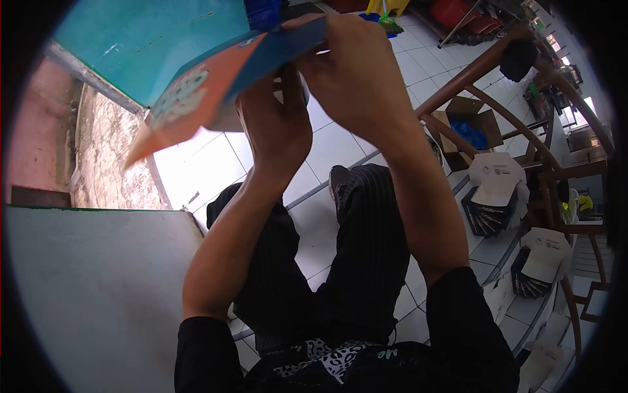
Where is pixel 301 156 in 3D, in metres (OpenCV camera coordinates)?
(-0.013, -0.046, 0.205)

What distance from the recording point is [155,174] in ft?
3.36

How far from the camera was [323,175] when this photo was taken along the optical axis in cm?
106.4

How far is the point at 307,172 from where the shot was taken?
102.7cm

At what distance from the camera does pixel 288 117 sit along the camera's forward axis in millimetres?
175

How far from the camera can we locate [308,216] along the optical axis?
792 mm

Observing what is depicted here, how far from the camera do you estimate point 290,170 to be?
0.21m

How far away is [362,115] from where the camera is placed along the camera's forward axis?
126mm

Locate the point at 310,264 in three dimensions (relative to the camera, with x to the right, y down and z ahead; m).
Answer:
(-0.013, 0.249, 0.766)

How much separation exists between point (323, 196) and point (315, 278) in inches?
13.38

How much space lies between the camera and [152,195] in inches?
71.88

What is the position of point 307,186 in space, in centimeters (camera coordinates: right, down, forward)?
(-2.9, -6.7, 93.4)

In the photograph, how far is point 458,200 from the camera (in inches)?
25.44
